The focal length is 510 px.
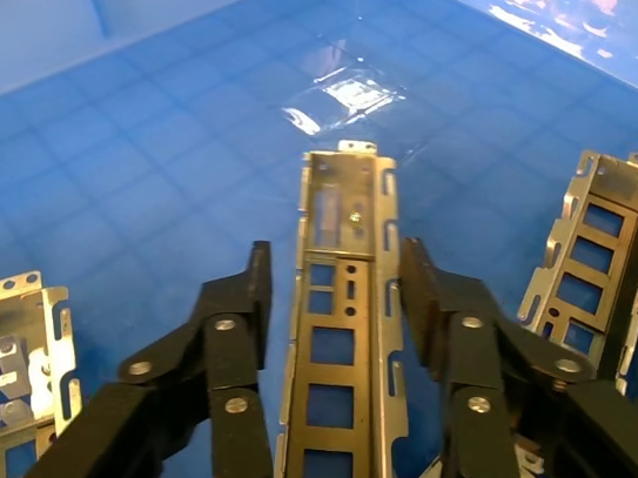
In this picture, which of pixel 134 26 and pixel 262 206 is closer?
pixel 262 206

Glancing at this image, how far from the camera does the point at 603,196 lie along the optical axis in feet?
0.70

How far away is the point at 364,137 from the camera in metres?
0.24

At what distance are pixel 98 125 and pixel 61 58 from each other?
5.4 cm

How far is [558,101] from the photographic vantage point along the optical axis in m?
0.26

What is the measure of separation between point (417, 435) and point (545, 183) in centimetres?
13.0

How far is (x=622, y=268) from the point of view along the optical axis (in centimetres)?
19.2

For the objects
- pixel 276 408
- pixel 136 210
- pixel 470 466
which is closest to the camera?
pixel 470 466

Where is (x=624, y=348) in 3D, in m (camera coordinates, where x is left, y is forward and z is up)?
(-0.094, 0.158, -0.034)

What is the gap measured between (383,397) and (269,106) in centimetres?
16.3

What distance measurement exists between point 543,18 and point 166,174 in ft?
0.74

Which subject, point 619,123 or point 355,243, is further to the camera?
point 619,123

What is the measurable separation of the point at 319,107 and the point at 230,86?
1.89 inches

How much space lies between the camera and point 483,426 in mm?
87

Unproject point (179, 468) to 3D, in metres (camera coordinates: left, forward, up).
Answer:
(0.043, 0.153, -0.070)

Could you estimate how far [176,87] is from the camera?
0.26 metres

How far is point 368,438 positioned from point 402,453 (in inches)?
0.50

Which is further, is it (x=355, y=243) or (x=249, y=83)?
(x=249, y=83)

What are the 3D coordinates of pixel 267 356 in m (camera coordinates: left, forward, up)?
(0.018, 0.176, -0.041)

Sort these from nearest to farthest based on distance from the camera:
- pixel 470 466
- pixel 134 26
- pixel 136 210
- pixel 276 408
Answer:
pixel 470 466 → pixel 276 408 → pixel 136 210 → pixel 134 26

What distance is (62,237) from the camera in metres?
0.20

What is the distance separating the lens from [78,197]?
21.6cm

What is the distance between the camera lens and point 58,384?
14.2 centimetres
